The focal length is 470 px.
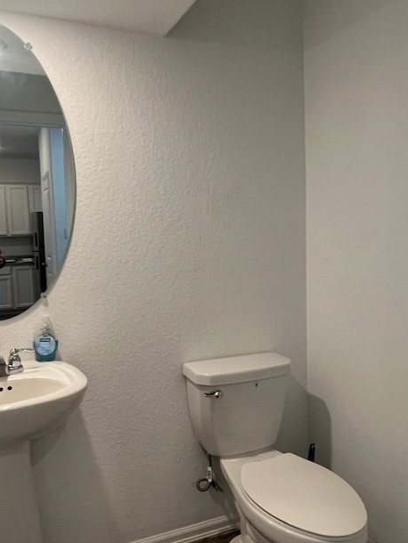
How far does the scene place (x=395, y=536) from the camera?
174 centimetres

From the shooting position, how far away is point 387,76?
1.72 meters

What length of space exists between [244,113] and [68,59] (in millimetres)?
725

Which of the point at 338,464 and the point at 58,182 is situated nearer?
the point at 58,182

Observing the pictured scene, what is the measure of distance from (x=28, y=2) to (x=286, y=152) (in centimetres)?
113

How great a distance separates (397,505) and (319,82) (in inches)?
67.2

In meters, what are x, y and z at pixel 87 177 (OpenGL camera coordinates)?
(-0.43, 0.34, -1.74)

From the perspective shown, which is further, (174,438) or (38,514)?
(174,438)

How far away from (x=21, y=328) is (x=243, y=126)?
1.20 meters

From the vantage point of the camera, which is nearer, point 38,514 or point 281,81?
point 38,514

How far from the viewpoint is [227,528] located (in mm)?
2036

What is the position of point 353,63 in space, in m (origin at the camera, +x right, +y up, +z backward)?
(0.57, 0.79, -1.87)

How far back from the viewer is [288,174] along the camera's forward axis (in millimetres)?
2113

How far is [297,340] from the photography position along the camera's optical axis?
85.8 inches

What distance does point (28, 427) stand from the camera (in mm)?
1300

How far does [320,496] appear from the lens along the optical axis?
1508 millimetres

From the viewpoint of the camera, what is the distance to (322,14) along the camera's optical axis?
2008mm

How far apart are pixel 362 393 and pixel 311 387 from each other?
0.33 m

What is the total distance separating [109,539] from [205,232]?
1290mm

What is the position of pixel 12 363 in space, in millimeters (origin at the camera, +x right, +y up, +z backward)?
(-652, -313, -1574)

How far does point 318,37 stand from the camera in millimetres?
2035
